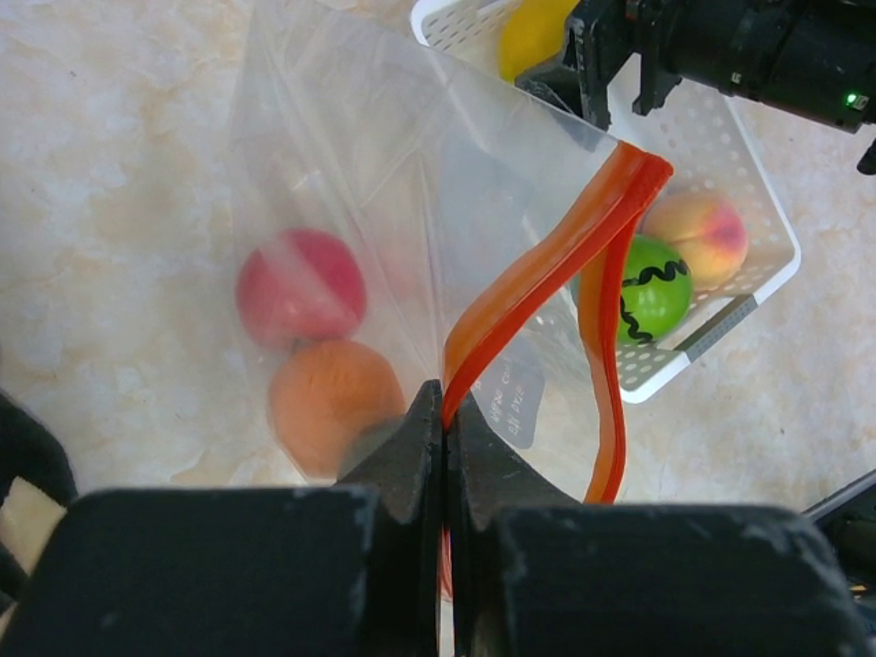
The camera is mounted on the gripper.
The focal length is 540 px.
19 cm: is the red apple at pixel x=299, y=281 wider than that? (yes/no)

No

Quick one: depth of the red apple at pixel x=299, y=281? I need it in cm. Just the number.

36.6

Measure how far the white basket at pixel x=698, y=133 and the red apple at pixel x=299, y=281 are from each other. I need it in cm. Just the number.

33.7

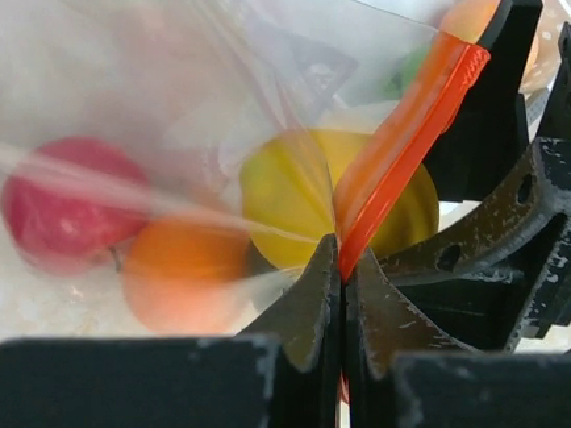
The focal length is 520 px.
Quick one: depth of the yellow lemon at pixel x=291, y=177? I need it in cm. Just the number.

17.4

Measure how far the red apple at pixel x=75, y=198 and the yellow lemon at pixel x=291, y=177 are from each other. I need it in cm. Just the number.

21.0

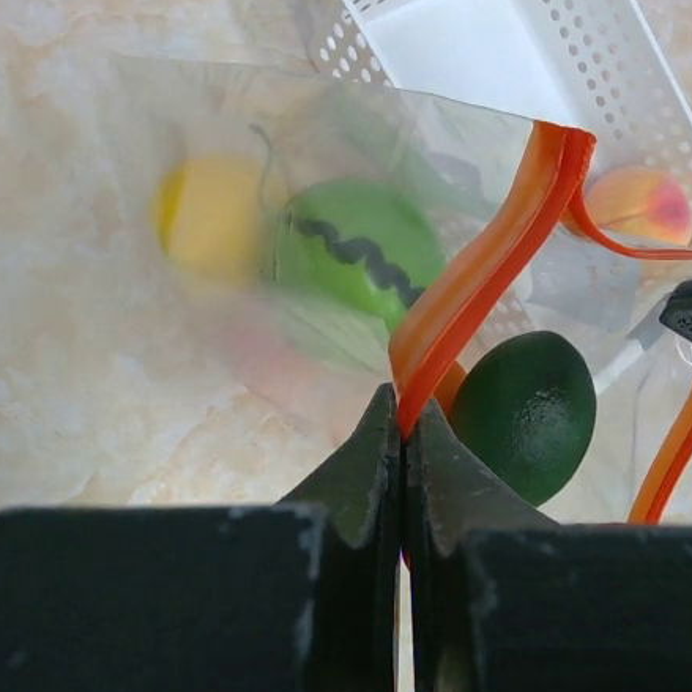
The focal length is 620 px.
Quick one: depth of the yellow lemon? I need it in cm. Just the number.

37.8

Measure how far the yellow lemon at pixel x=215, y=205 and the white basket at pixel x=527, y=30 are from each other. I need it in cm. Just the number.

28.7

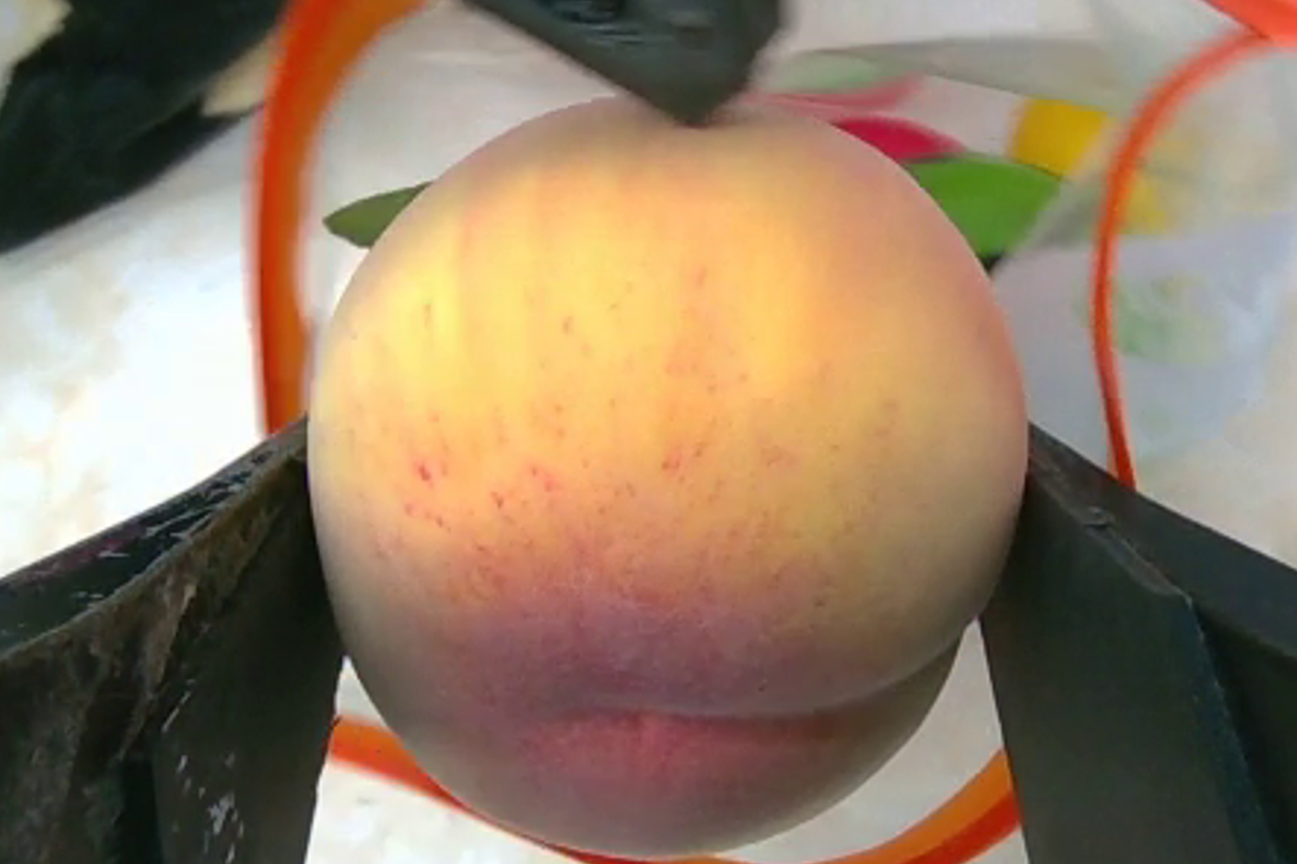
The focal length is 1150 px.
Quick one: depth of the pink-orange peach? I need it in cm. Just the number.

9.6

